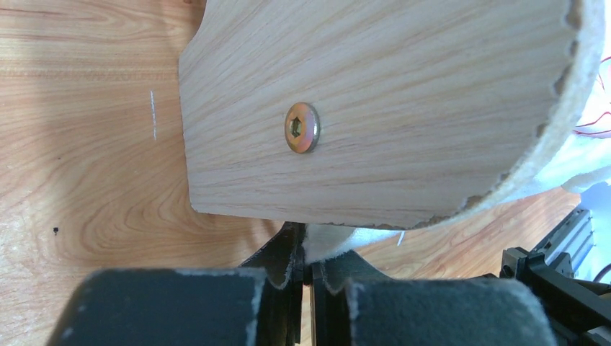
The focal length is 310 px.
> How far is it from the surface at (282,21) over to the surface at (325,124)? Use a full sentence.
distance from the surface at (282,21) to the surface at (325,124) is roughly 3.1 centimetres
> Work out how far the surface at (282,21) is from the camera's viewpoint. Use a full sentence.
The surface at (282,21) is at a depth of 7.8 centimetres.
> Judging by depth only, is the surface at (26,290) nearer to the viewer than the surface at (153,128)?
yes
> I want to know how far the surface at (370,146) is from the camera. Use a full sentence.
The depth of the surface at (370,146) is 5.9 centimetres.
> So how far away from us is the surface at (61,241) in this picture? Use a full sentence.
The depth at the surface at (61,241) is 12.0 centimetres.
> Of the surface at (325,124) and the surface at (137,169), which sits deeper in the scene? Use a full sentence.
Ranking the surface at (325,124) and the surface at (137,169) by depth, the farther comes out as the surface at (137,169).
